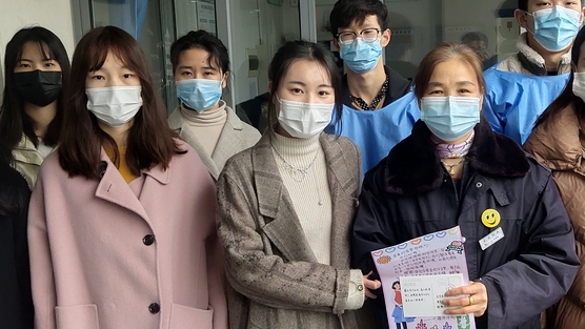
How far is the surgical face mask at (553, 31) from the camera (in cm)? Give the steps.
Opposite edges: (533, 25), (580, 25)
Physical span ≈ 12.5 cm
Apparent span = 580 − 533 = 47 px
Focal length ≈ 910 px
Distance from the camera = focal length × physical span / apparent span = 910 × 12.5 / 47 = 242.0 cm
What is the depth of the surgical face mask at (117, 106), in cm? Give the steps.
Opposite edges: (86, 104), (142, 104)
Physical span ≈ 13.3 cm
Apparent span = 142 − 86 = 56 px
Distance from the camera = focal length × physical span / apparent span = 910 × 13.3 / 56 = 216.1 cm
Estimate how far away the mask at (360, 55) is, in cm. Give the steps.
Opposite edges: (339, 51), (382, 51)
Physical span ≈ 12.6 cm
Apparent span = 382 − 339 = 43 px
Distance from the camera = focal length × physical span / apparent span = 910 × 12.6 / 43 = 266.7 cm
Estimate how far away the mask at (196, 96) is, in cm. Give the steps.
Opposite edges: (176, 94), (221, 94)
Physical span ≈ 13.7 cm
Apparent span = 221 − 176 = 45 px
Distance from the camera = focal length × physical span / apparent span = 910 × 13.7 / 45 = 277.0 cm
